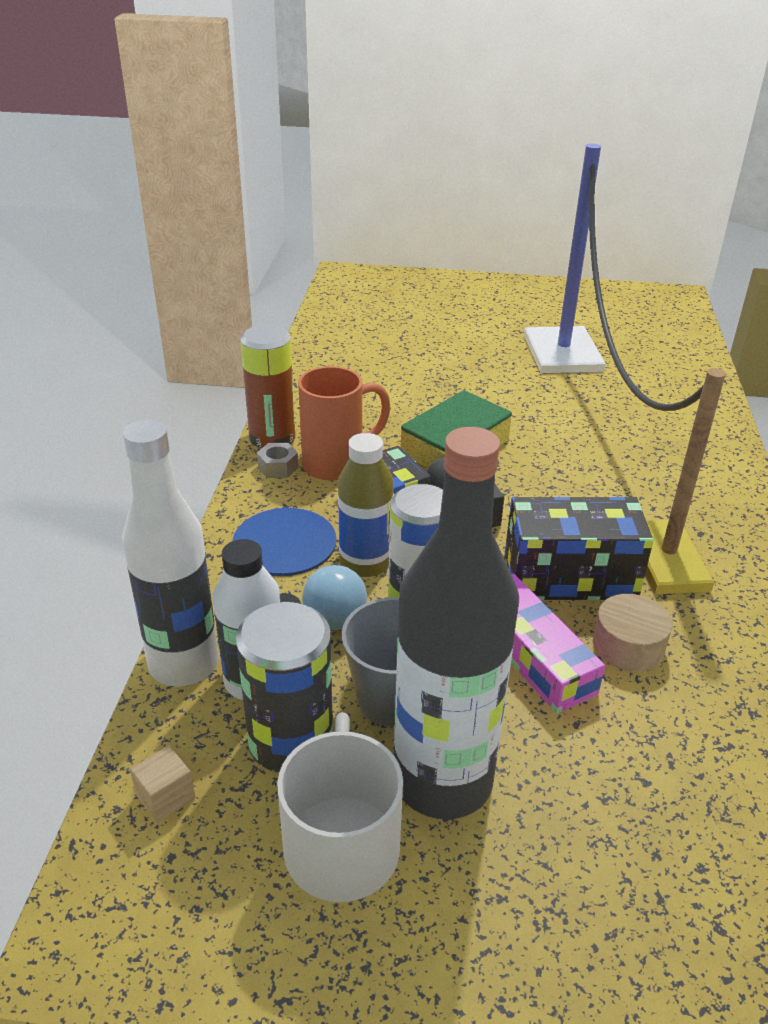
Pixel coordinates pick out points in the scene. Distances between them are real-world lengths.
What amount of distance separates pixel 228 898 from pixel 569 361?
809 mm

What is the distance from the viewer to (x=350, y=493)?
2.683ft

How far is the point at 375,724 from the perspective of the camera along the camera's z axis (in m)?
0.733

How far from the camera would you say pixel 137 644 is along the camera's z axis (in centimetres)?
190.4

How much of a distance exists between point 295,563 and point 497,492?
214 mm

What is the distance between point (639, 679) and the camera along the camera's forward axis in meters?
0.775

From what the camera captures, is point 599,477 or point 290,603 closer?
point 290,603

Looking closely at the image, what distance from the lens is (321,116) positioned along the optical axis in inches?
52.82

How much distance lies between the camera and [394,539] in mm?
753

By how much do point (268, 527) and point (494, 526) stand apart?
0.751ft

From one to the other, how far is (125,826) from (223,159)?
2.035 meters

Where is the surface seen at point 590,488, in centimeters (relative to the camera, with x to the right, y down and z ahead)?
(22.3, -2.5, 99.2)

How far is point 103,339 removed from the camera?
9.783ft

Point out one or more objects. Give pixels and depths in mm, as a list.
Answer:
- can (284, 679): 626 mm
- bottle (166, 564): 681 mm

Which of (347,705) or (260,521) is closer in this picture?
(347,705)

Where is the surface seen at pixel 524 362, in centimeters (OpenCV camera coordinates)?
(18.6, -19.8, 121.6)

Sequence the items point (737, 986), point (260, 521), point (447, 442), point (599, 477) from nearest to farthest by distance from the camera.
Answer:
point (447, 442) → point (737, 986) → point (260, 521) → point (599, 477)

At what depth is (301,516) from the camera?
0.939m
